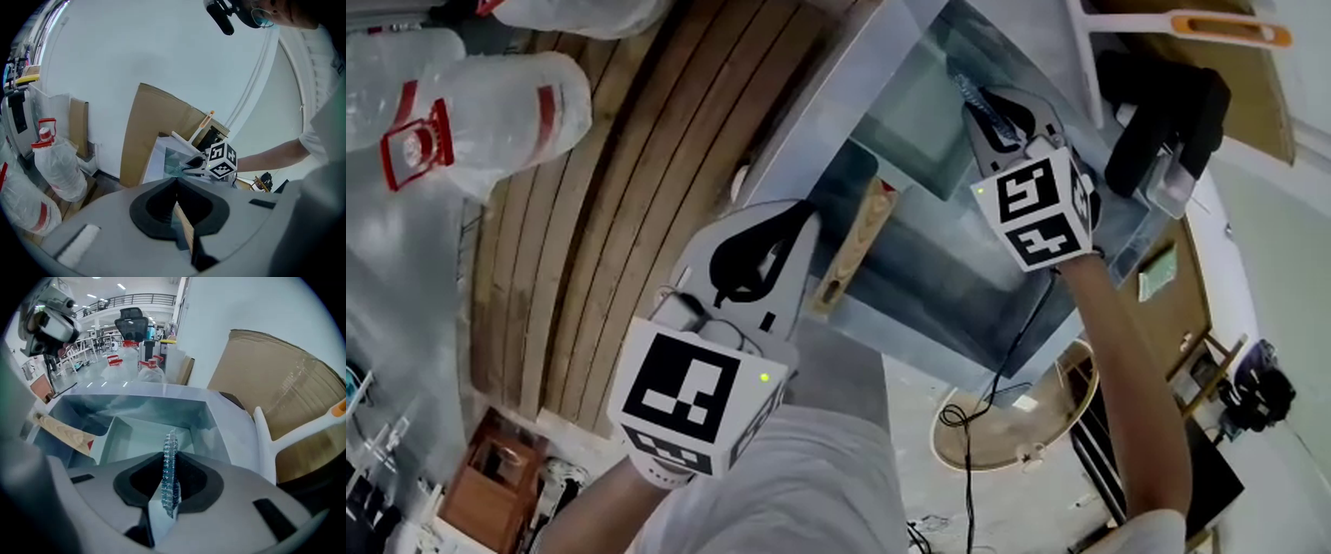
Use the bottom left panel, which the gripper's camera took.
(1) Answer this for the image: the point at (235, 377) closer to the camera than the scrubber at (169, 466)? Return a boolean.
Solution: False
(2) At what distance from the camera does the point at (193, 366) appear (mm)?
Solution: 631
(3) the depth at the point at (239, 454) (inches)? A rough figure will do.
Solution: 3
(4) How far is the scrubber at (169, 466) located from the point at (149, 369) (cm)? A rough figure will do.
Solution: 65
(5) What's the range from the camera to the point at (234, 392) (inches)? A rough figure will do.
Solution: 9
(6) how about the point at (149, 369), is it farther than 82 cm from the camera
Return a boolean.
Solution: False
